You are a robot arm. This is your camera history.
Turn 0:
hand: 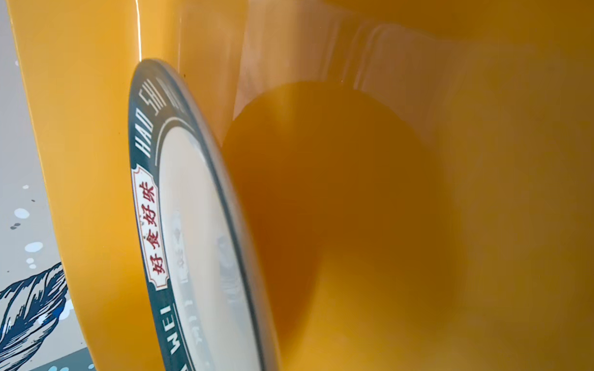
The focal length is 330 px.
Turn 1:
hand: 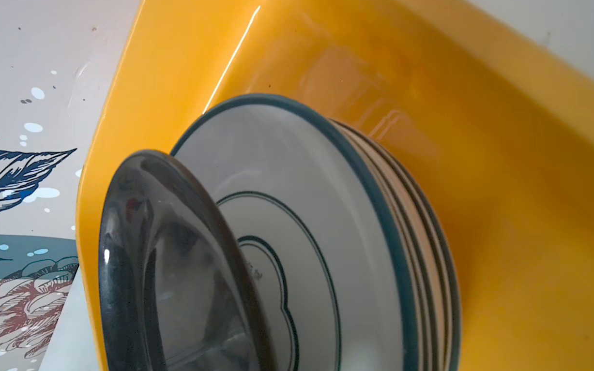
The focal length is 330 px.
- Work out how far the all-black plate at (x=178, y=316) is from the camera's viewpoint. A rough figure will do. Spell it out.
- Six inches.
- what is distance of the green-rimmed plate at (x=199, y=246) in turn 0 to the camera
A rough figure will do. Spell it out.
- Six inches.
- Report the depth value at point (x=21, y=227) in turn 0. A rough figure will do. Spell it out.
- Twelve inches.
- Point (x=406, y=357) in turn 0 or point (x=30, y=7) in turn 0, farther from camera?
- Point (x=30, y=7) in turn 0.
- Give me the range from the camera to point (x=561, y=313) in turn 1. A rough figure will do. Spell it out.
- Five inches.
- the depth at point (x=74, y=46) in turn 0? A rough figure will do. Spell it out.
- Seven inches.
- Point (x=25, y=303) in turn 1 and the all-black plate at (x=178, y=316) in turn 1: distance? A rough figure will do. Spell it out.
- Twenty inches.
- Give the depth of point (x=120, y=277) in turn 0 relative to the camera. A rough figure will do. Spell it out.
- Ten inches.
